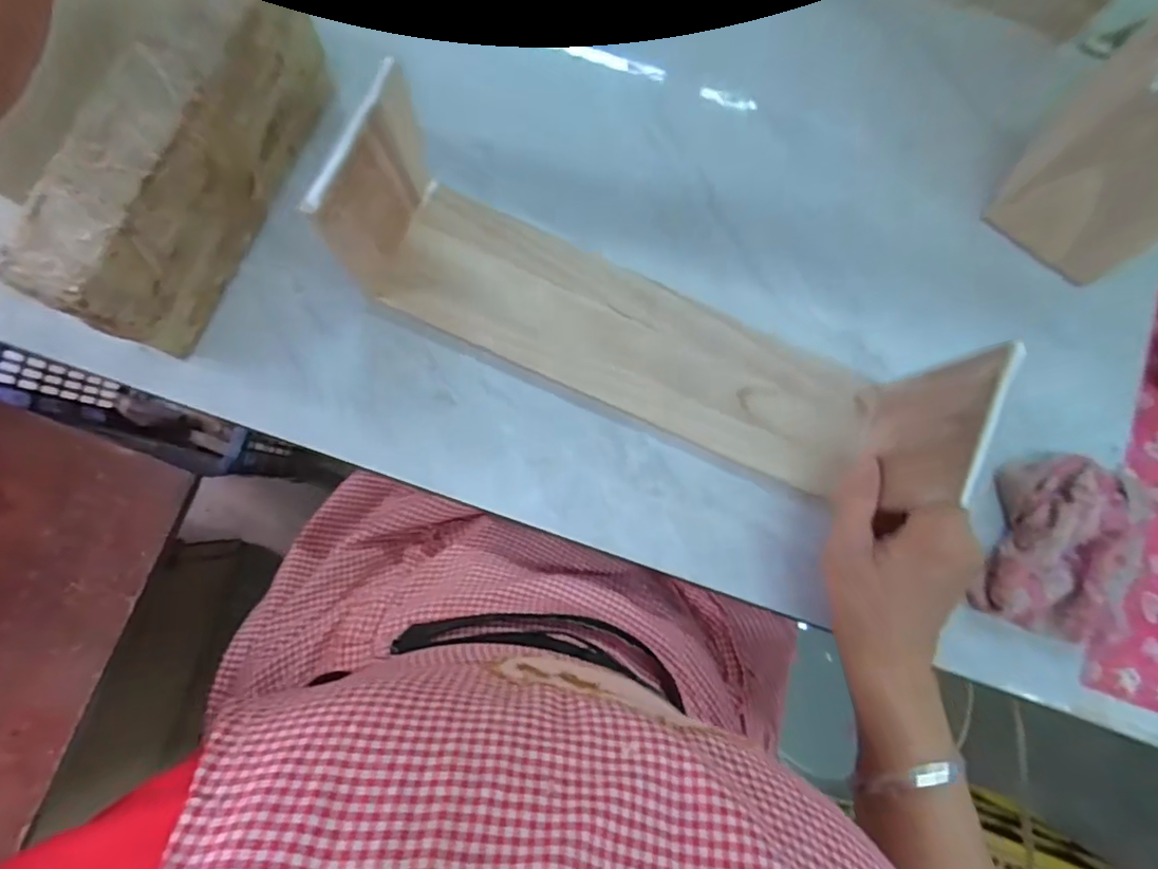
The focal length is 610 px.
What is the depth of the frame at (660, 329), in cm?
34.3
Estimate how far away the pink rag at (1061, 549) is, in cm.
39.1
